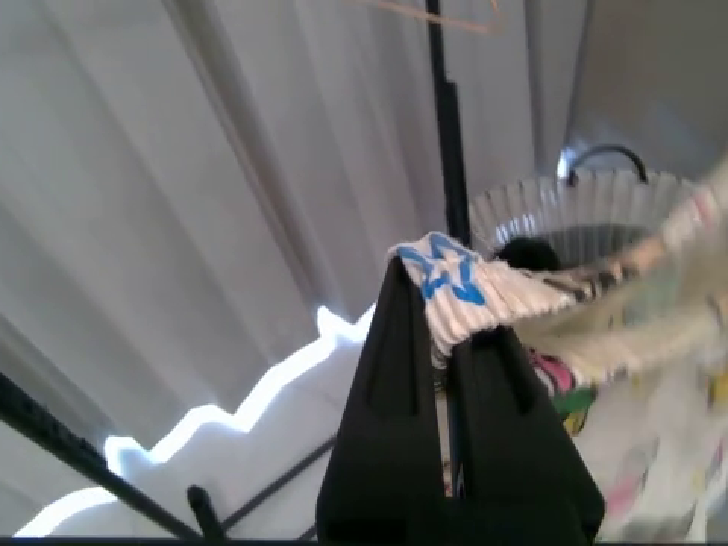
How far from pixel (x=59, y=329) is pixel (x=282, y=184)?
[A] 1.01 m
[B] 0.53 m
B
What's the distance to pixel (x=317, y=443) from the camera position?
[A] 2.24 m
[B] 1.20 m
B
I want to know how far pixel (x=59, y=329) is from the camera.
[A] 1.00 m
[B] 2.17 m
[C] 4.70 m
A
Give me the depth of pixel (x=294, y=251).
[A] 1.21 m
[B] 0.56 m
A
